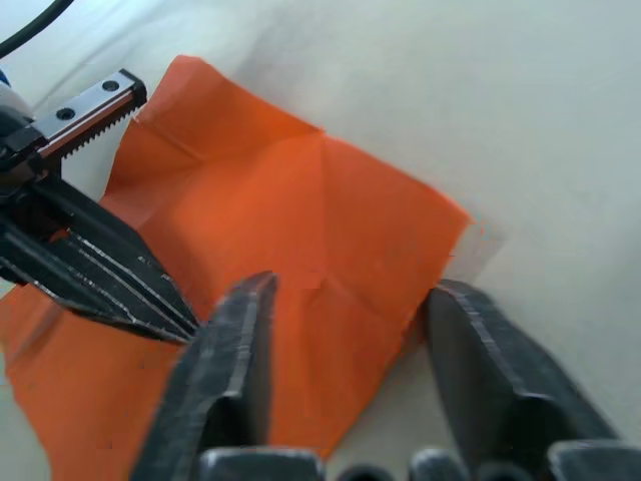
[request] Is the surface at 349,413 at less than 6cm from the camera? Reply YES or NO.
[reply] NO
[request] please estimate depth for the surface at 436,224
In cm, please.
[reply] 10.7cm
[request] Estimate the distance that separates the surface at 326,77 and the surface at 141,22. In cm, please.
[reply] 15.6cm
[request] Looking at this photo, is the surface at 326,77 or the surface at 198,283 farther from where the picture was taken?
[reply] the surface at 326,77
